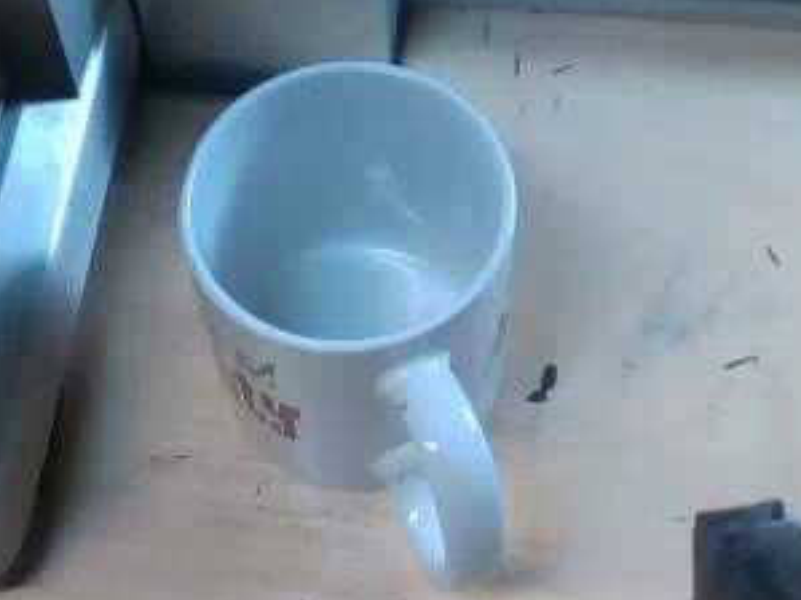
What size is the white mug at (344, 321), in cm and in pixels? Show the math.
Actual span ≈ 11.6 cm
Edge pixels: (340, 485), (351, 62)
Span in pixels = sqrt((351 - 340)^2 + (485 - 62)^2) = 423 px
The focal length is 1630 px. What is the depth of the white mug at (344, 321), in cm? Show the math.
Depth = focal length * actual span / span in pixels = 1630 * 11.6 / 423 = 44.7 cm
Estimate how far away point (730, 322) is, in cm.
46.8
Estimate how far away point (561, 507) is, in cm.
44.8
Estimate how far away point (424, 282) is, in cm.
46.2
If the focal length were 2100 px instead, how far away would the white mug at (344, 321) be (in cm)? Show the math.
Depth = focal length * actual span / span in pixels = 2100 * 11.6 / 423 = 57.6 cm
